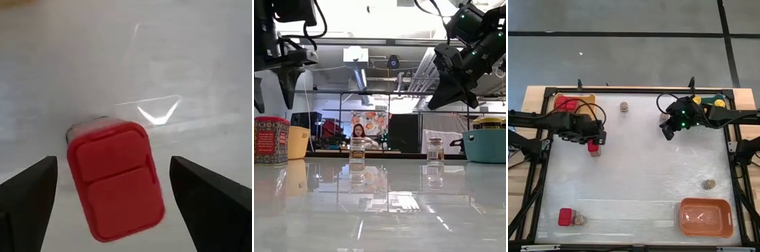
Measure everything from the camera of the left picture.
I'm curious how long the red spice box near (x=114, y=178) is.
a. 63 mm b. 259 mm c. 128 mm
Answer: a
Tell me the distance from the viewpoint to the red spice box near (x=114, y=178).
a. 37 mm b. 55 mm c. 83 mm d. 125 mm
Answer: d
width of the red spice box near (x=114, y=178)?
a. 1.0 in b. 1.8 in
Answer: b
